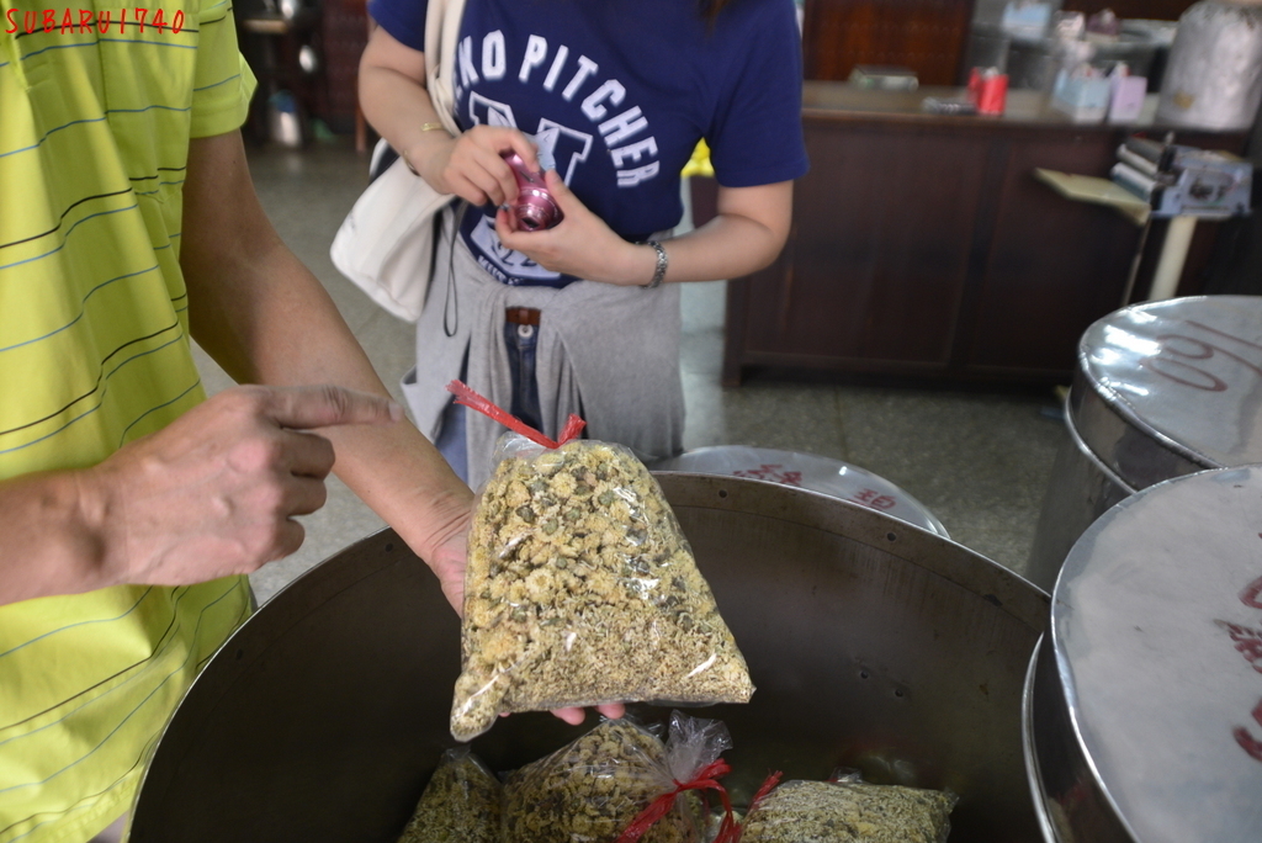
Q: How far apart are the round metal lid @ (807, 478) and the wooden counter @ (939, 245) in real space, point to point? No need to be exact. Don't use digits.
A: Four feet.
